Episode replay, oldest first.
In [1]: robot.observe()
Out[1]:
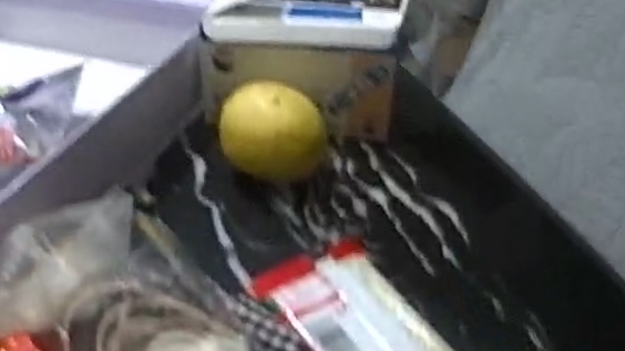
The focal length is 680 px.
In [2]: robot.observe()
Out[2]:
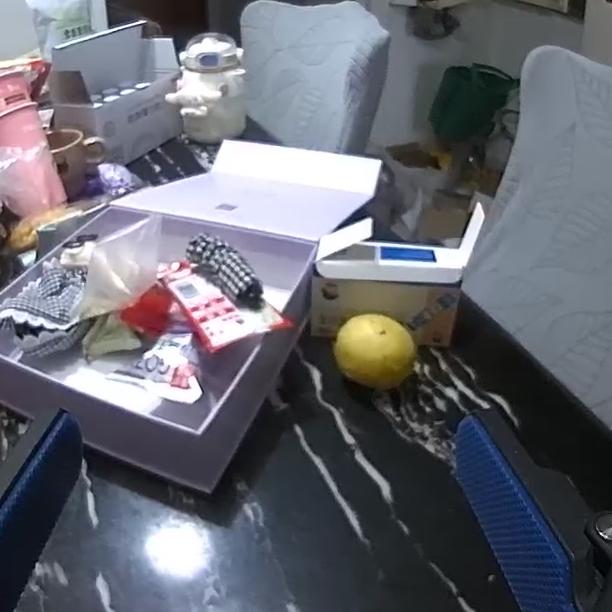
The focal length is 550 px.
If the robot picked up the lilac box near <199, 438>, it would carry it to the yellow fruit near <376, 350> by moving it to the right in the frame.
